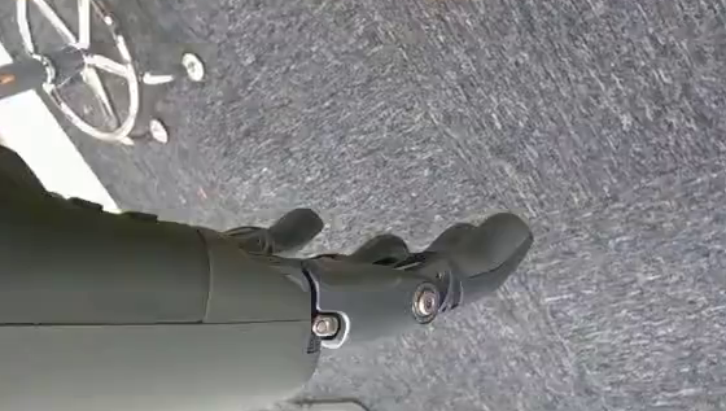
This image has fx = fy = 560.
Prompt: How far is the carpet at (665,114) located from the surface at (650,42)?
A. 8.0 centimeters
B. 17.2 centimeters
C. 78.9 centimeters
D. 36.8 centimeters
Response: A. 8.0 centimeters

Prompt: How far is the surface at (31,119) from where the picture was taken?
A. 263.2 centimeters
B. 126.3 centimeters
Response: B. 126.3 centimeters

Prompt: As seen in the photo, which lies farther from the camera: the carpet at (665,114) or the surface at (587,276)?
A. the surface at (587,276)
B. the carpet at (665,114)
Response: A. the surface at (587,276)

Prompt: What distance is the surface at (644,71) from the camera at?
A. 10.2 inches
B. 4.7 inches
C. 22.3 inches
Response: C. 22.3 inches

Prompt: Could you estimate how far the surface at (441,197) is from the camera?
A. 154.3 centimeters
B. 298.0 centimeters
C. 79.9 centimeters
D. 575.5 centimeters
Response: C. 79.9 centimeters

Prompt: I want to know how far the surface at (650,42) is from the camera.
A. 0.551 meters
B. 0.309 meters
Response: A. 0.551 meters

